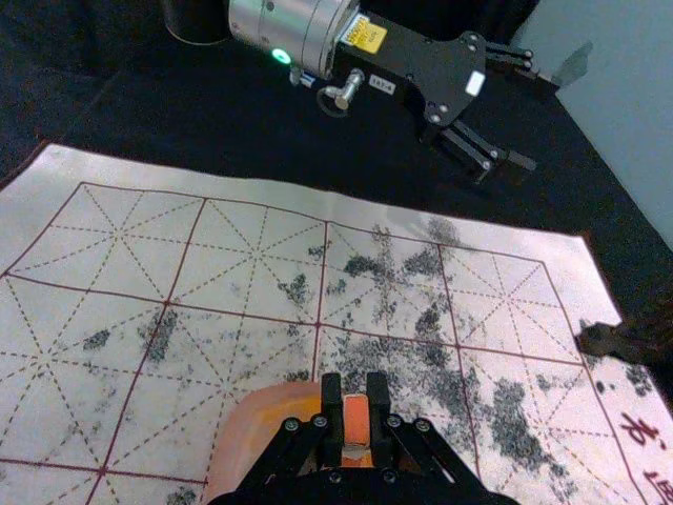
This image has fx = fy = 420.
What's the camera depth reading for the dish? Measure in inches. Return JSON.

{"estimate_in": 8.5}

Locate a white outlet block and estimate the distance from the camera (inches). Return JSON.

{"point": null, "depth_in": null}

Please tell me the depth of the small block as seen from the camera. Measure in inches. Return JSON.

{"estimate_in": 5.9}

